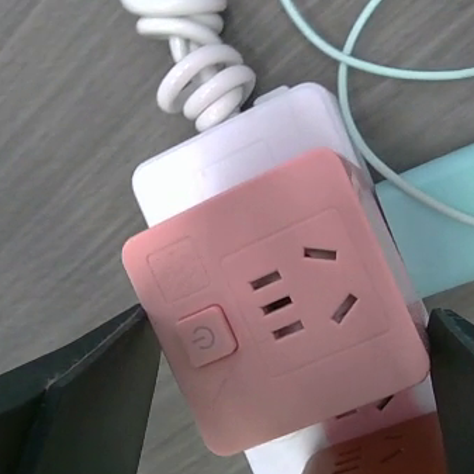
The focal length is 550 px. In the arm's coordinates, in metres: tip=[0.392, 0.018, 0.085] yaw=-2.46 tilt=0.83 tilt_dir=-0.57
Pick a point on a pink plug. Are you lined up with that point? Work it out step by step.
Pink plug: pixel (269, 293)
Going straight down, the gripper lands at: (294, 324)
Gap right in the picture: about 0.002 m
Gap up in the picture: about 0.012 m
Picture right, in the arm's axes = (cos(yaw), sin(yaw)) = (cos(-2.46), sin(-2.46)) = (-0.777, -0.630)
Picture up, in the arm's axes = (-sin(yaw), cos(yaw)) = (0.630, -0.777)
Move = gap right * picture right + gap up * picture up = 0.002 * (-0.777, -0.630) + 0.012 * (0.630, -0.777) = (0.006, -0.011) m
Goal = tip + move = (0.392, 0.018) + (0.006, -0.011) = (0.398, 0.007) m
Length of the move = sqrt(0.006^2 + (-0.011)^2) = 0.013 m
Lined up (within 0.02 m)? 0.013 < 0.02, so yes
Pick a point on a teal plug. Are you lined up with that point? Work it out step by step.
Teal plug: pixel (447, 252)
Going straight down, the gripper lands at: (294, 324)
Gap right in the picture: about 0.035 m
Gap up in the picture: about 0.016 m
Picture right, in the arm's axes = (cos(yaw), sin(yaw)) = (cos(-2.46), sin(-2.46)) = (-0.777, -0.630)
Picture up, in the arm's axes = (-sin(yaw), cos(yaw)) = (0.630, -0.777)
Move = gap right * picture right + gap up * picture up = 0.035 * (-0.777, -0.630) + 0.016 * (0.630, -0.777) = (-0.017, -0.034) m
Goal = tip + move = (0.392, 0.018) + (-0.017, -0.034) = (0.375, -0.016) m
Length of the move = sqrt((-0.017)^2 + (-0.034)^2) = 0.038 m
Lined up (within 0.02 m)? 0.038 >= 0.02, so no
